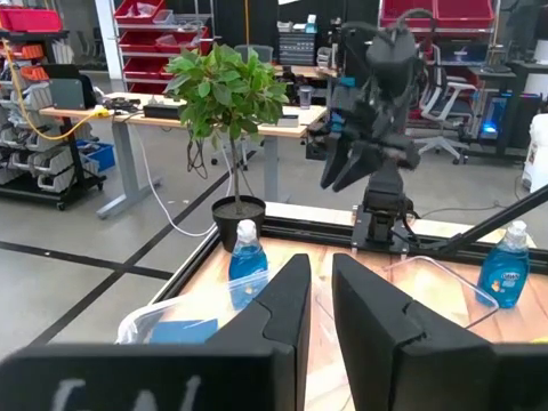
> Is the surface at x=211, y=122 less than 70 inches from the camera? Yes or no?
Yes
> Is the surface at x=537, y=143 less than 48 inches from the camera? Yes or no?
No
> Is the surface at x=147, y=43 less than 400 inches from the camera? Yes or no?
Yes
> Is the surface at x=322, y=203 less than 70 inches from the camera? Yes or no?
No
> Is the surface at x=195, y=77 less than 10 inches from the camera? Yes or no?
No
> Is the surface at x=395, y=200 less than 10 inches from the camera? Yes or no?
No
